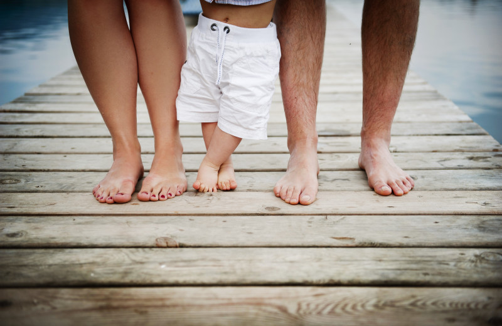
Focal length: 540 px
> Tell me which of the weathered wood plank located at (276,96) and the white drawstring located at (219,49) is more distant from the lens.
the weathered wood plank
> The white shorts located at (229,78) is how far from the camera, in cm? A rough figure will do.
116 cm
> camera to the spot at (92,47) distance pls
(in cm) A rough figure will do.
117 cm
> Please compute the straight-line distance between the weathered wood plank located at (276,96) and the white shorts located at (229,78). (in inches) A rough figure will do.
36 in
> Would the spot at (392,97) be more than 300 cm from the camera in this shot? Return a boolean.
false
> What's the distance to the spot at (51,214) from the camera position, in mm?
1123 mm
